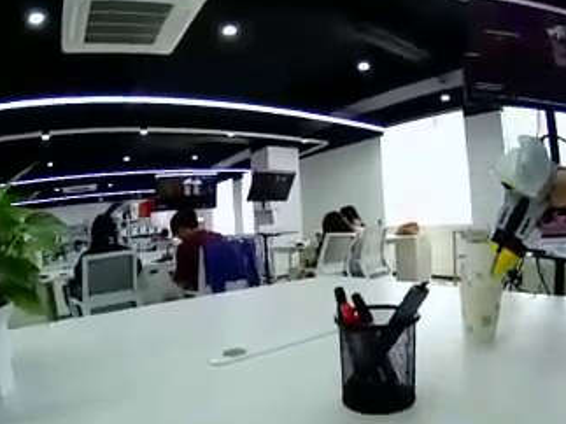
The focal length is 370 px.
**What's nearer the camera in this picture, the spot at pixel 174,179 or the spot at pixel 442,183?**
The spot at pixel 174,179

**camera distance: the spot at pixel 221,332 less than the spot at pixel 193,111?**
Yep

**How long would a straight line from the spot at pixel 358,172 to the spot at pixel 461,151 be, in m? No need to be exact.**
1.6 meters

